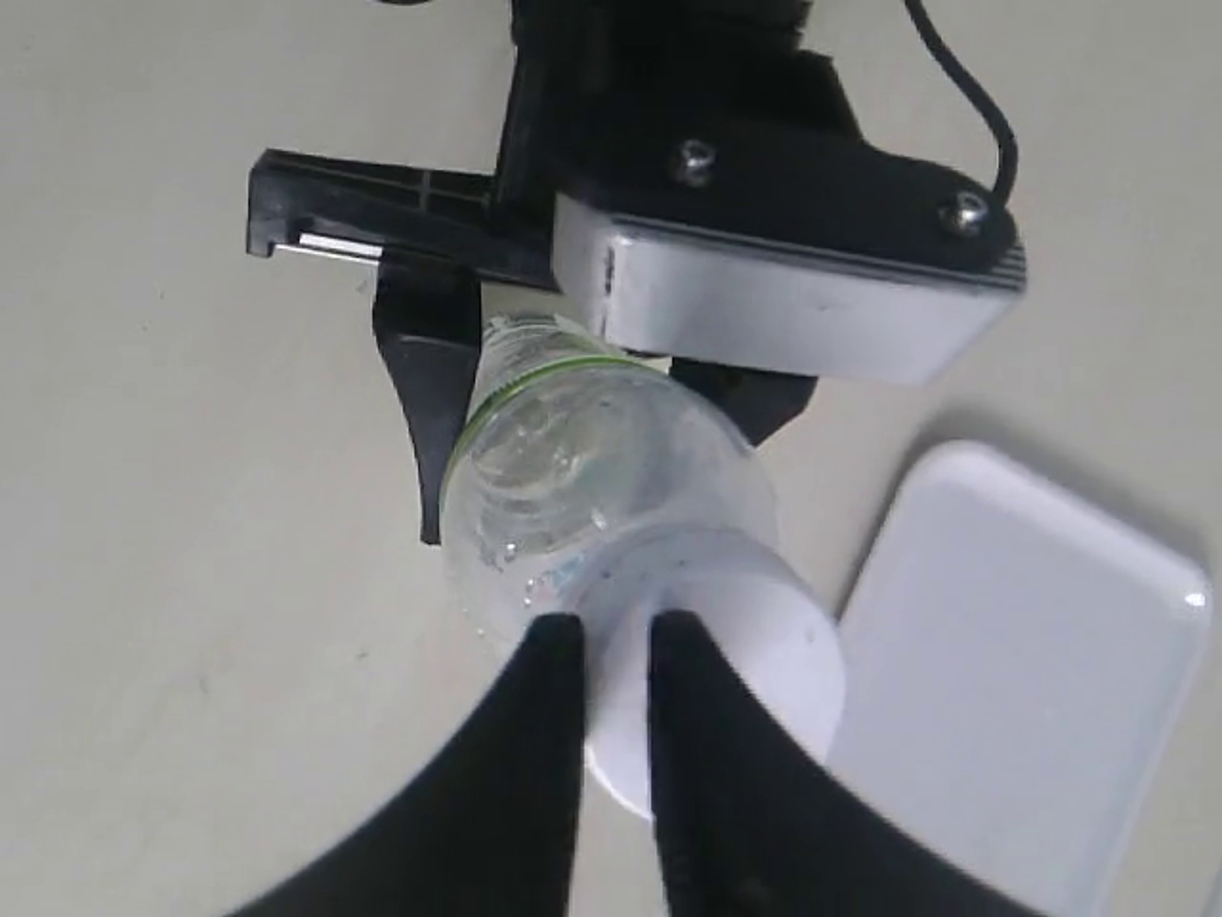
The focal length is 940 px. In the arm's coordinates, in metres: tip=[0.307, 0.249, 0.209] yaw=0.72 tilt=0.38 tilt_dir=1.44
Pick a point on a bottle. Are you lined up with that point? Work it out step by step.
Bottle: pixel (604, 497)
Going straight down, the gripper lands at: (621, 686)
Gap right in the picture ~ 0.008 m
Gap up in the picture ~ 0.017 m
Picture right, in the arm's axes = (cos(yaw), sin(yaw)) = (cos(0.72), sin(0.72)) = (0.752, 0.659)
Picture up, in the arm's axes = (-sin(yaw), cos(yaw)) = (-0.659, 0.752)
Move = gap right * picture right + gap up * picture up = 0.008 * (0.752, 0.659) + 0.017 * (-0.659, 0.752) = (-0.005, 0.018) m
Target = tip + move = (0.307, 0.249) + (-0.005, 0.018) = (0.302, 0.267) m
Length of the move = sqrt((-0.005)**2 + 0.018**2) = 0.019 m
Lined up (within 0.02 m)? 0.019 < 0.02, so yes
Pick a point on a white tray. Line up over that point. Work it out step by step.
White tray: pixel (1024, 635)
Going straight down, the gripper lands at: (621, 686)
Gap right in the picture ~ 0.273 m
Gap up in the picture ~ -0.095 m, ignoring height (the point only appears above the landing spot because of the viewpoint)
Picture right, in the arm's axes = (cos(yaw), sin(yaw)) = (cos(0.72), sin(0.72)) = (0.752, 0.659)
Picture up, in the arm's axes = (-sin(yaw), cos(yaw)) = (-0.659, 0.752)
Move = gap right * picture right + gap up * picture up = 0.273 * (0.752, 0.659) + (-0.095) * (-0.659, 0.752) = (0.268, 0.108) m
Target = tip + move = (0.307, 0.249) + (0.268, 0.108) = (0.575, 0.357) m
Length of the move = sqrt(0.268**2 + 0.108**2) = 0.289 m
Lined up already (within 0.02 m)? 0.289 >= 0.02, so no
